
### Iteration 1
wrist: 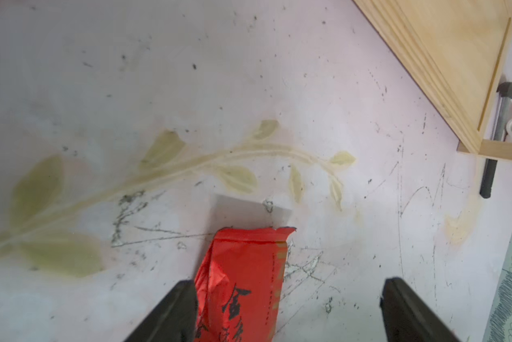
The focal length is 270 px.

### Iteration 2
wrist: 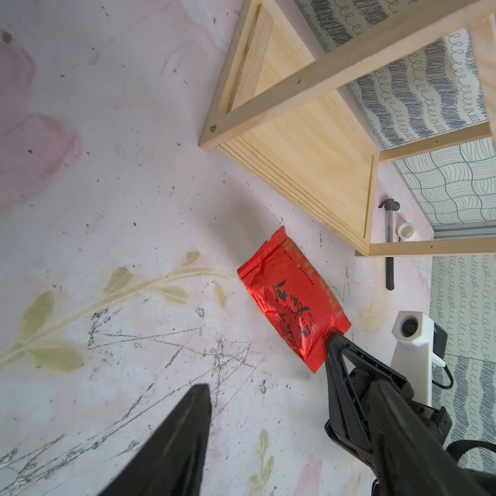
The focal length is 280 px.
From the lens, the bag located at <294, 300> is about 22 cm away.
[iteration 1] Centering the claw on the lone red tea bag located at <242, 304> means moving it 2 cm to the left and 5 cm down.
